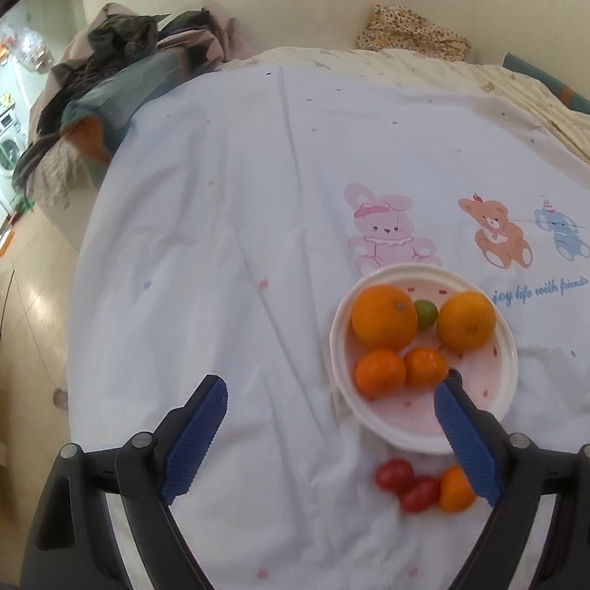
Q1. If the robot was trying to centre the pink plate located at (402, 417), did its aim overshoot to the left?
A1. yes

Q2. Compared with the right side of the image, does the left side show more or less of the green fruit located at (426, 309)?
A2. less

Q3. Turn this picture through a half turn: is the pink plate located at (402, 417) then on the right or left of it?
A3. left

